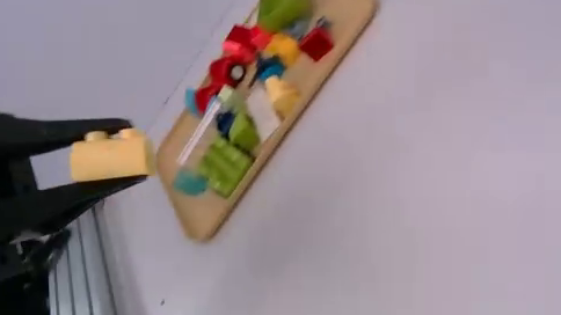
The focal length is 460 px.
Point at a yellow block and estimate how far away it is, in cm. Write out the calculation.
Location: (102, 158)
Endpoints: (109, 138), (113, 178)
Size in the image = √((113 - 109)² + (178 - 138)²) = 40 px
True size ≈ 1.9 cm
Distance = focal length × true size / size in the image = 460 × 1.9 / 40 = 21.9 cm
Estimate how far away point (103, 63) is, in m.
0.763
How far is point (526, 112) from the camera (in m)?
0.354
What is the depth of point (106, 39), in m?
0.747
